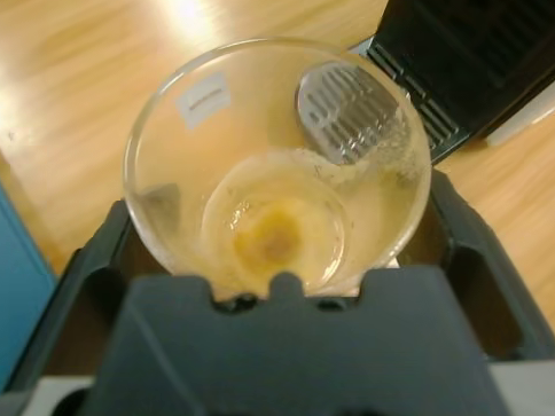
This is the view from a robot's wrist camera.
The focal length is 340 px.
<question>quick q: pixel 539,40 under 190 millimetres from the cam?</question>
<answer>Yes</answer>
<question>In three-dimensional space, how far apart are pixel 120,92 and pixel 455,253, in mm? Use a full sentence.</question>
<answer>The segment joining pixel 120,92 and pixel 455,253 has a length of 210 millimetres.</answer>
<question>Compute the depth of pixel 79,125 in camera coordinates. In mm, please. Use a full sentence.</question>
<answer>The distance between the camera and pixel 79,125 comes out to 203 millimetres.</answer>
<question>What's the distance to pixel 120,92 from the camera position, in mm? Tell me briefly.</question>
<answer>The distance from the camera to pixel 120,92 is 212 millimetres.</answer>
